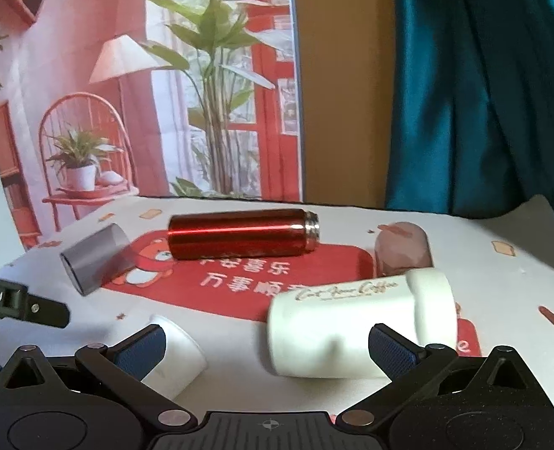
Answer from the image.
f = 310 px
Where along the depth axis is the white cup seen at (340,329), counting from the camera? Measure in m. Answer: 0.205 m
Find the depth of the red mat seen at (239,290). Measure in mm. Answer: 359 mm
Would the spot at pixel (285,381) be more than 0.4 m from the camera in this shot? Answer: no
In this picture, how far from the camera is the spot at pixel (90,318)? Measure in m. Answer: 0.312 m
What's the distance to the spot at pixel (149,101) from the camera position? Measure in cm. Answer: 78.0 cm
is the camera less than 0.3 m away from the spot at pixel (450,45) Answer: no
